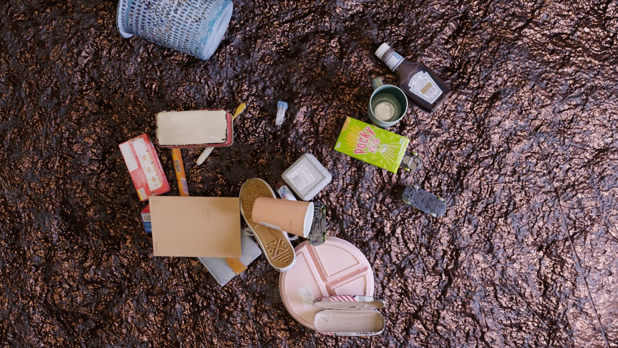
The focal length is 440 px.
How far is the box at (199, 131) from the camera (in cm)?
103.6
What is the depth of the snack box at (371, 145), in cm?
103.2
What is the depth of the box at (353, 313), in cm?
100.0
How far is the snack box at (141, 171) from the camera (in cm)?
109.1
